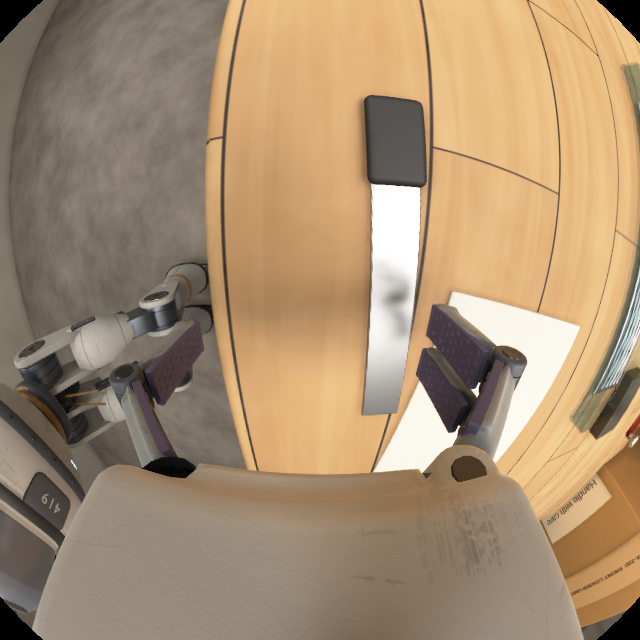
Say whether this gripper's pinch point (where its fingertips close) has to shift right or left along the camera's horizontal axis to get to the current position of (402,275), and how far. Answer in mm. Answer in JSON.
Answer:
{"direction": "right", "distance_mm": 53}

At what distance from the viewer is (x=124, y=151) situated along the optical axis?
662mm

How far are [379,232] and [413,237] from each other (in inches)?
0.82

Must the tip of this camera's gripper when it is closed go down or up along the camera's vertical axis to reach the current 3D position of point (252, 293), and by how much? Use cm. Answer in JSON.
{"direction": "up", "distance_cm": 2.6}

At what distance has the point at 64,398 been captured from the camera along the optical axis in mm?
314

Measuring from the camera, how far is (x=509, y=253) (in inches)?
5.51

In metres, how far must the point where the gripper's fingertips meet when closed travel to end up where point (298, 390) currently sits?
0.069

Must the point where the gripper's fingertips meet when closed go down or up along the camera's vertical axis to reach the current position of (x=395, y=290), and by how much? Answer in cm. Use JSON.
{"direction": "up", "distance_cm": 2.8}

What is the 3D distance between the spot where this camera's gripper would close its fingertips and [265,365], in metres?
0.060

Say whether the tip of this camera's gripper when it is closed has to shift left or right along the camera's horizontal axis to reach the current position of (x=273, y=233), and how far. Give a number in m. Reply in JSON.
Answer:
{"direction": "left", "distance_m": 0.023}

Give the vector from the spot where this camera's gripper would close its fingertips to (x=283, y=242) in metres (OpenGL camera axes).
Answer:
(-0.017, 0.054, -0.010)

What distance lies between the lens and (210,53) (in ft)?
1.702

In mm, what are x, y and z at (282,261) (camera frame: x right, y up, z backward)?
(-22, 34, -145)

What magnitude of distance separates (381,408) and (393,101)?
0.208 m

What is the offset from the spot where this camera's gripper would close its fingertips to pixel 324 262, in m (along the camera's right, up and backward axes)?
(0.006, 0.043, -0.015)

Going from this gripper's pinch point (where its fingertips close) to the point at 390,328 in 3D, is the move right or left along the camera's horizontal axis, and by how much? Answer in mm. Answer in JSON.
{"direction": "right", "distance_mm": 49}

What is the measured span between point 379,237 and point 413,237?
0.021 m

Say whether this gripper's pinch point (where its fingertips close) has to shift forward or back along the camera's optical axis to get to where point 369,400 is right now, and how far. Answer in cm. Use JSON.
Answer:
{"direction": "forward", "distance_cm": 5.4}

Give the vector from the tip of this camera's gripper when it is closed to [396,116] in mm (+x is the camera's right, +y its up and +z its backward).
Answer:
(45, 119, 28)

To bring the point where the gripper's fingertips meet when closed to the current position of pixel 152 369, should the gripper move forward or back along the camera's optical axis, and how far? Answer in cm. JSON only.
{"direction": "back", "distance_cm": 4.7}
